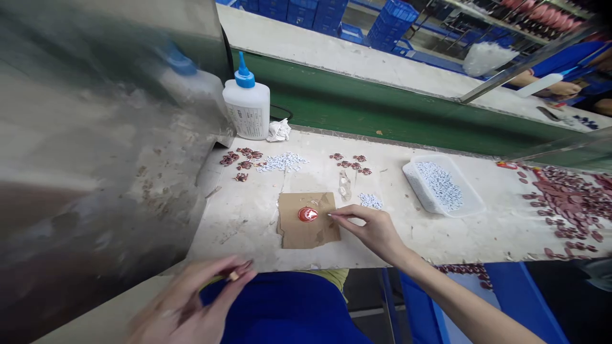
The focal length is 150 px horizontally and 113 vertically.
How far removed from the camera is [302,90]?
49.8 cm

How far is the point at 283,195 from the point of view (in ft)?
1.068

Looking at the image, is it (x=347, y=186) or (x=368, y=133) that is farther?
(x=368, y=133)

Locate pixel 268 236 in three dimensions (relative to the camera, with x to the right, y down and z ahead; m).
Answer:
(-0.065, 0.160, 0.285)

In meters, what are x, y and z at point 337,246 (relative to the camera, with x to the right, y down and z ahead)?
(0.070, 0.196, 0.301)

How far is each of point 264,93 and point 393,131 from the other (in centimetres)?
46.7

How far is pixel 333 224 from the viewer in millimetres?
318

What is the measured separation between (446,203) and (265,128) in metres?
0.532

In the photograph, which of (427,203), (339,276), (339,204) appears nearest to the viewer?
(339,204)

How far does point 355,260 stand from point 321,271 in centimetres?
18.9

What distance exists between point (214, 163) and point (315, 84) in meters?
0.499

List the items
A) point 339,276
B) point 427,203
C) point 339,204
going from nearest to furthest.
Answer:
point 339,204
point 427,203
point 339,276

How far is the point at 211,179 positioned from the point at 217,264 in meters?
0.219

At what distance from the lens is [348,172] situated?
0.390 metres

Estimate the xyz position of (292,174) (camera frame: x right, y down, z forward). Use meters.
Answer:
(-0.023, 0.004, 0.352)

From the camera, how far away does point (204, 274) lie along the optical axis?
132 millimetres

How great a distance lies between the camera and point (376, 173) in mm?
409

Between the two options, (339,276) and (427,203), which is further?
(339,276)

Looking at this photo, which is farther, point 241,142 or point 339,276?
point 339,276

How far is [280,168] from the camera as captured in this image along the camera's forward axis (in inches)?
13.79

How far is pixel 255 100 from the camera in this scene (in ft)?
0.793

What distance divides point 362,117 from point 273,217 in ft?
1.672

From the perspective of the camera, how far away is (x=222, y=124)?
0.271 metres
